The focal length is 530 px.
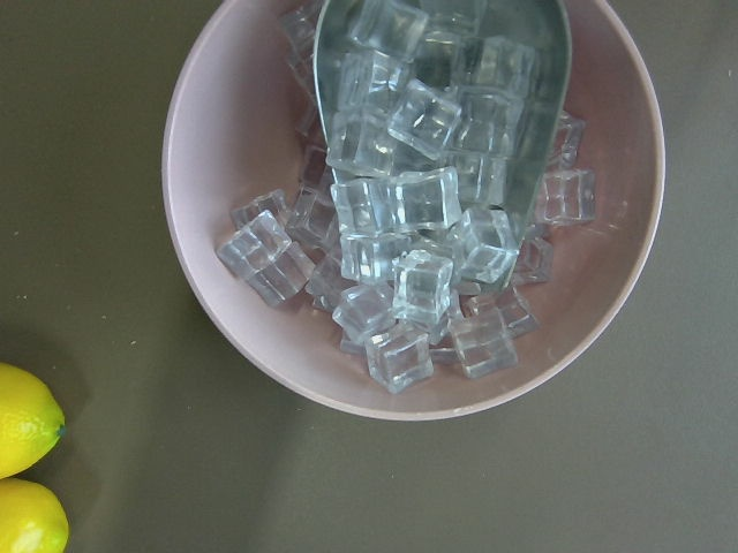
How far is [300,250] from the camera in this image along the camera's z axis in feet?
0.86

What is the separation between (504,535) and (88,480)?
10.32 inches

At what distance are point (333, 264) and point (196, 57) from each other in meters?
0.11

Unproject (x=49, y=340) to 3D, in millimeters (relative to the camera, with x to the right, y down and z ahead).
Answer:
(-200, 41, 332)

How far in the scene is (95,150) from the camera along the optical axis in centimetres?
31.9

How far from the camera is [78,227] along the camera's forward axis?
1.064 feet

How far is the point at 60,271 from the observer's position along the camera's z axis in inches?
12.89

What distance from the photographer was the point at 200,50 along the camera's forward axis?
213 mm

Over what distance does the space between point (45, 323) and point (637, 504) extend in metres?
0.38

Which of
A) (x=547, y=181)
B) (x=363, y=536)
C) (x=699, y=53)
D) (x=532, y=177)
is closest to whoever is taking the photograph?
(x=532, y=177)

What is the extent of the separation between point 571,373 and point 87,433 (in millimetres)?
300

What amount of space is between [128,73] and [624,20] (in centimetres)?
28.4

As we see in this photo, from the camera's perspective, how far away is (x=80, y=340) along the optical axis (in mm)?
330

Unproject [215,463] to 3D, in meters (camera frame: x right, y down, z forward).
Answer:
(-0.096, 0.118, 0.331)

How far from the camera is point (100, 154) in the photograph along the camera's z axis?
31.9 centimetres

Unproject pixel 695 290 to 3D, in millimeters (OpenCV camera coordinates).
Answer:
(185, 9, 303)

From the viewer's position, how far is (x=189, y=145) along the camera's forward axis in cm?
22.8

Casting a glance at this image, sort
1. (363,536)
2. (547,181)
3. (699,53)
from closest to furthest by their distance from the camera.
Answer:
(547,181) < (699,53) < (363,536)

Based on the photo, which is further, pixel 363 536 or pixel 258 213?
pixel 363 536

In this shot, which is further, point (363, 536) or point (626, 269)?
point (363, 536)

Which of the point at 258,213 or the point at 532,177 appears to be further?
the point at 258,213

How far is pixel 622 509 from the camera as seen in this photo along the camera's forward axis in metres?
0.32

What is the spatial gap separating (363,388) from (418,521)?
0.441 ft
